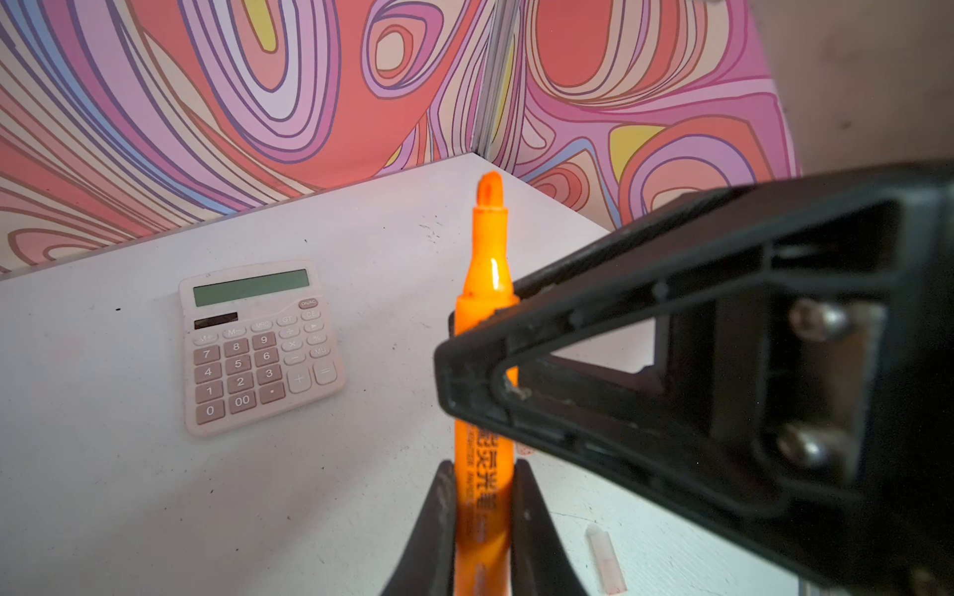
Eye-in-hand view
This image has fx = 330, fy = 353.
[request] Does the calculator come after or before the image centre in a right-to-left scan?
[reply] after
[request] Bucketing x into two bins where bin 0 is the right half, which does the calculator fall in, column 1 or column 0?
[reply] column 1
